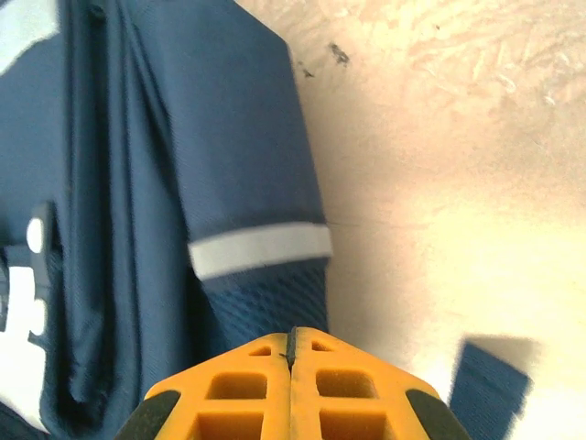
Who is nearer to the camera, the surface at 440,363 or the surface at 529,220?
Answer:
the surface at 529,220
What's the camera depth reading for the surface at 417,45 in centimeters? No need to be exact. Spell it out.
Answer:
thirteen centimetres
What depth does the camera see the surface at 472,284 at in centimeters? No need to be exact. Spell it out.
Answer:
thirteen centimetres
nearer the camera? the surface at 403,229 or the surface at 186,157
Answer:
the surface at 186,157
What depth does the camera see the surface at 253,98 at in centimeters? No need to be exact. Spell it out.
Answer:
eleven centimetres
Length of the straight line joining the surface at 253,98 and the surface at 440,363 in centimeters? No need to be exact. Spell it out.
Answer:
twelve centimetres
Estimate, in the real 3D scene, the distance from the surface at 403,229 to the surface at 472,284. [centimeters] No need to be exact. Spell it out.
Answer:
three centimetres
